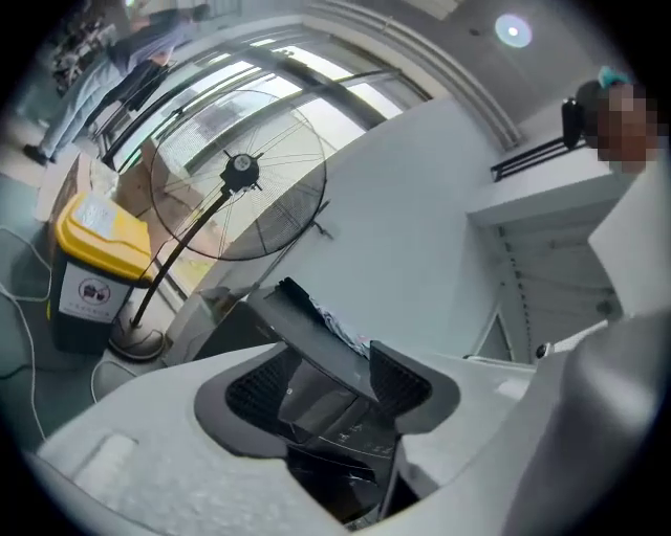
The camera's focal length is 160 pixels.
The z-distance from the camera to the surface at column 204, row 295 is 0.656 meters.
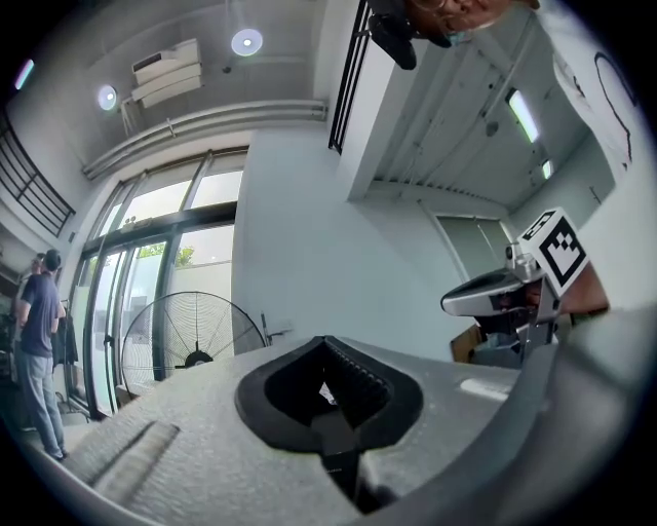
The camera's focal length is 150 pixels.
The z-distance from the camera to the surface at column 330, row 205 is 1.624 meters.
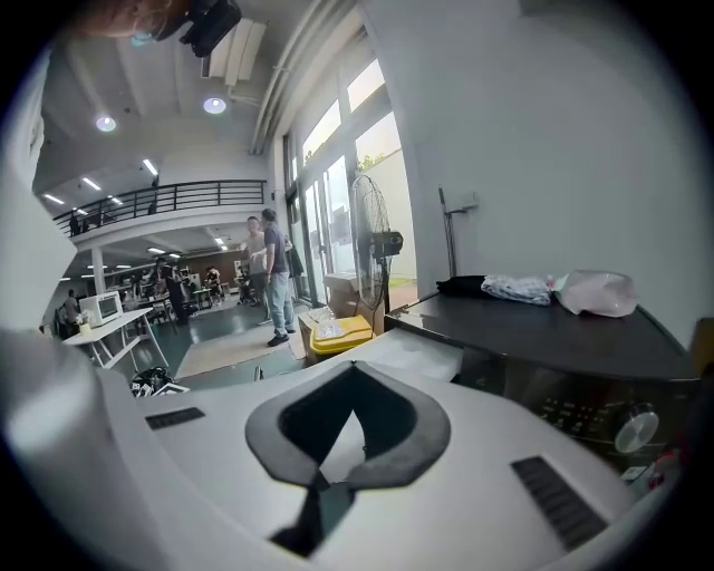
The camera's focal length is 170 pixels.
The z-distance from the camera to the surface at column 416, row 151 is 0.933 meters.
